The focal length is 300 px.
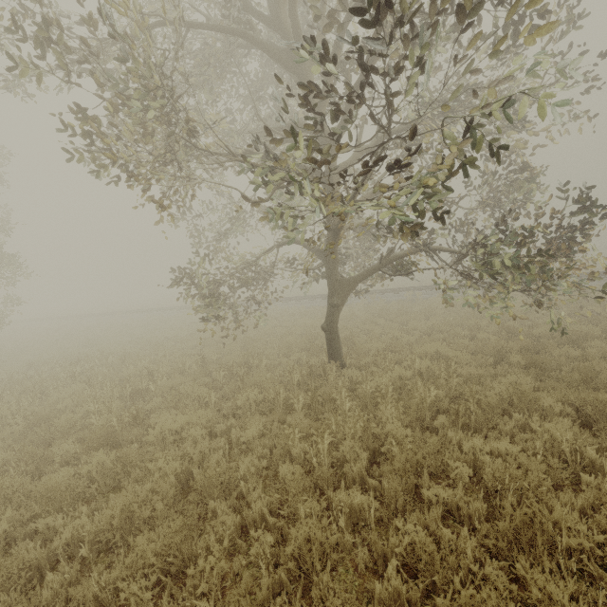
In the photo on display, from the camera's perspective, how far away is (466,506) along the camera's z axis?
3.75 metres

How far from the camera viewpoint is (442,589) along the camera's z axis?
9.76 feet

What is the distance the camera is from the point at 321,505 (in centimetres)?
438

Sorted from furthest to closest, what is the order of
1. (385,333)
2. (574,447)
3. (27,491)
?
(385,333) → (27,491) → (574,447)

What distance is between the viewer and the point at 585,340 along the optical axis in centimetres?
879

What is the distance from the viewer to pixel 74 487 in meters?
4.98

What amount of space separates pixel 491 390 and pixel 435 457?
256cm

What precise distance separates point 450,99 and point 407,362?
20.9ft

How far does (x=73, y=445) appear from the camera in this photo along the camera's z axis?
6.09m

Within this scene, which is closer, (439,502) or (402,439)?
(439,502)

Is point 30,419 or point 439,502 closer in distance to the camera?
point 439,502

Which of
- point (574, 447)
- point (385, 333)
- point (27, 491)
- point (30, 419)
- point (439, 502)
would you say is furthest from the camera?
point (385, 333)

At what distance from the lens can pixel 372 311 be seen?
1708 centimetres

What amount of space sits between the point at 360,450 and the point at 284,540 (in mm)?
1664

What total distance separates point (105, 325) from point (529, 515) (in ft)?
88.6

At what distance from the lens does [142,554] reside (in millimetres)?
3432

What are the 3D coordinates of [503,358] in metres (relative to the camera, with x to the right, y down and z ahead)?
(5.65, 1.54, 8.59)

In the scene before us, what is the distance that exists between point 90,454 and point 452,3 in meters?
9.72

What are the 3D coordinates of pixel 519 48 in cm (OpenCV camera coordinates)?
(588, -694, 827)

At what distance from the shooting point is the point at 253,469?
4637 mm

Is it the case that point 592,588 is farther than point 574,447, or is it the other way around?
point 574,447

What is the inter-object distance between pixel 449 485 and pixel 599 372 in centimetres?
549

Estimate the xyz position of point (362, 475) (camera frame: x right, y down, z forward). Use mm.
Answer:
(897, 2606, 4594)
